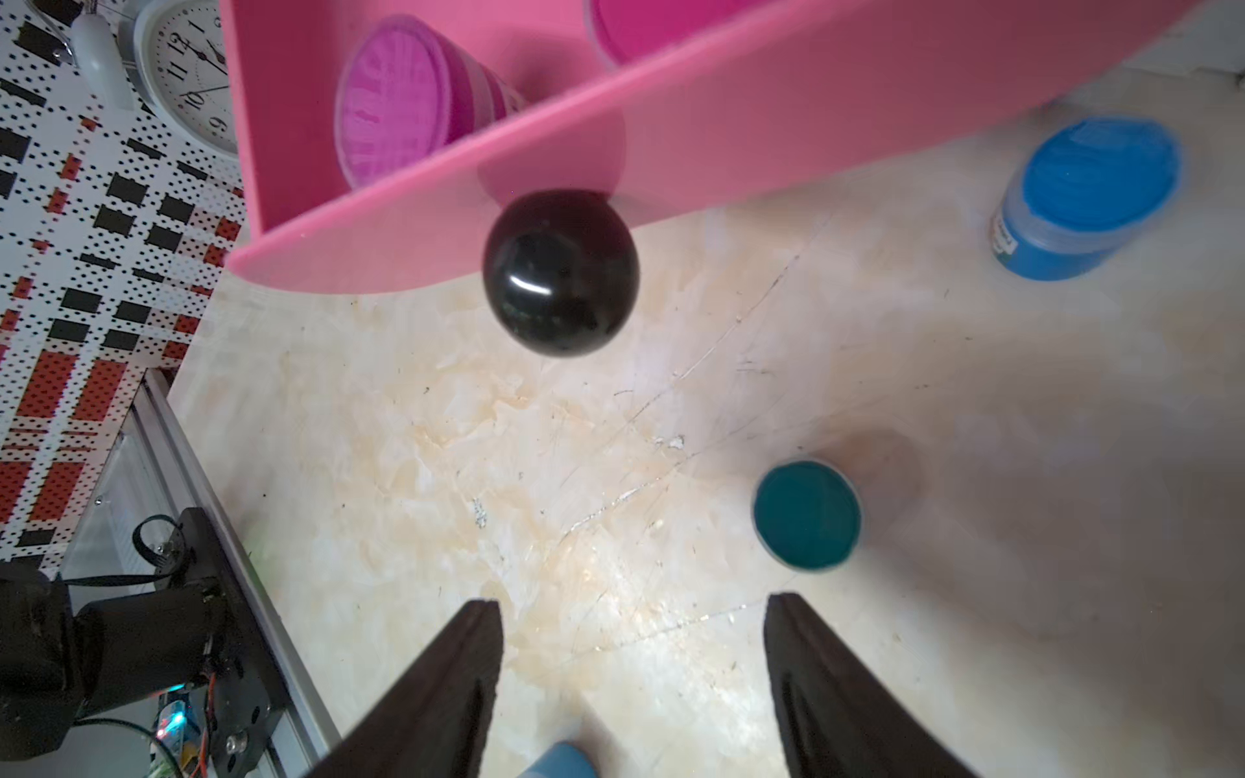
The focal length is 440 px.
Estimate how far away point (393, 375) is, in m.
0.29
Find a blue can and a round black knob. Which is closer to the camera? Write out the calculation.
Blue can: pixel (1100, 176), depth ≈ 11.7 cm
Round black knob: pixel (559, 249), depth ≈ 7.5 cm
Depths: 7.5 < 11.7
Closer: round black knob
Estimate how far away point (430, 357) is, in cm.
27.5
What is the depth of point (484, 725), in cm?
8.8
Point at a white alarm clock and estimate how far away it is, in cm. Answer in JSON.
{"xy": [170, 39], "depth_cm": 29.3}
